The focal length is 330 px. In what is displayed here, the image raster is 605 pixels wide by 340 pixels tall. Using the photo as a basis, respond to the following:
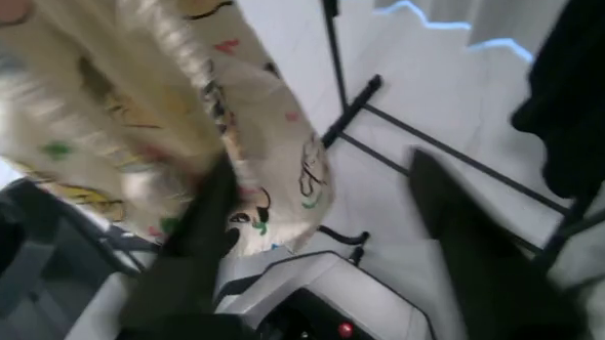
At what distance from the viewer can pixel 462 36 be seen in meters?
1.213

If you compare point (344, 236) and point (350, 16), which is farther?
point (350, 16)

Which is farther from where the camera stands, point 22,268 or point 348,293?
point 348,293

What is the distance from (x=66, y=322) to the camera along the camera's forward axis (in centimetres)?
33.5

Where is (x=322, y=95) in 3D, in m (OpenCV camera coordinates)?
(0.077, -0.287, 1.279)

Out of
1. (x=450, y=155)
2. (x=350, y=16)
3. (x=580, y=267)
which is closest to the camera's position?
(x=580, y=267)

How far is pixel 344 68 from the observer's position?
1302 millimetres

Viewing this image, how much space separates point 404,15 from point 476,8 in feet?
0.917

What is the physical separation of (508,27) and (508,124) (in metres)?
0.340

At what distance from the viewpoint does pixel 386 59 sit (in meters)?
1.269

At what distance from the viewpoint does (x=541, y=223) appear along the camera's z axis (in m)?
0.943

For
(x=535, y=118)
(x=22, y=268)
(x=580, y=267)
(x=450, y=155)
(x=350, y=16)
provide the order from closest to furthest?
(x=22, y=268), (x=535, y=118), (x=580, y=267), (x=450, y=155), (x=350, y=16)

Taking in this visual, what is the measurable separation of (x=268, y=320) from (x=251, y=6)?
136.8 cm

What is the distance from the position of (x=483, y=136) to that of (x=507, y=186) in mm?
179

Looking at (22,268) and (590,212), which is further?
(590,212)

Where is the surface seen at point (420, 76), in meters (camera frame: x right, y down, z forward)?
(0.431, -0.343, 1.207)

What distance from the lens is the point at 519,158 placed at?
3.357 feet

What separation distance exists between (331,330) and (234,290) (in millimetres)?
261

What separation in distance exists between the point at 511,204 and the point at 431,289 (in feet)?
1.148

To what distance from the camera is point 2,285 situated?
0.356m

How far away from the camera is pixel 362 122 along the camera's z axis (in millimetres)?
1201

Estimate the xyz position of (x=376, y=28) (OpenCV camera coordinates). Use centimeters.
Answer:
(29.9, -57.3, 132.9)

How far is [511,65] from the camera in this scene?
1.130 metres
